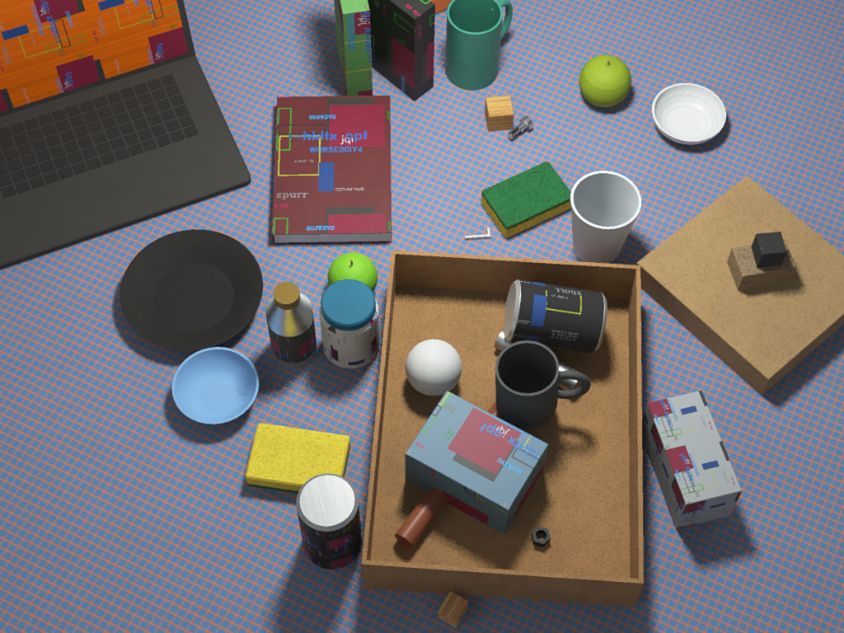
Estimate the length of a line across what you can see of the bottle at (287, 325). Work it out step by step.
Real size ≈ 5.3 cm
Edge pixels: (268, 329), (313, 321)
Size in pixels = √((313 - 268)² + (329 - 321)²) = 46 px
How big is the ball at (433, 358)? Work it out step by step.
Real size ≈ 6.4 cm
Edge pixels: (433, 339), (433, 395)
Size in pixels = 395 - 339 = 56 px
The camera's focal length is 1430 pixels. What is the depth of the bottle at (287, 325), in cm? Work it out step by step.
Distance from the camera = focal length × real size / size in pixels = 1430 × 5.3 / 46 = 164.8 cm
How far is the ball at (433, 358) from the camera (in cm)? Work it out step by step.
Distance from the camera = focal length × real size / size in pixels = 1430 × 6.4 / 56 = 163.4 cm
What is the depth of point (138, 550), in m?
1.61
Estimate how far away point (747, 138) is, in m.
1.91
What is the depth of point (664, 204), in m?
1.85
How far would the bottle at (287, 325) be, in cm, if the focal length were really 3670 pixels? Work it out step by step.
Distance from the camera = focal length × real size / size in pixels = 3670 × 5.3 / 46 = 422.8 cm
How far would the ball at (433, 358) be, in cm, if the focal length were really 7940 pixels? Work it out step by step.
Distance from the camera = focal length × real size / size in pixels = 7940 × 6.4 / 56 = 907.4 cm
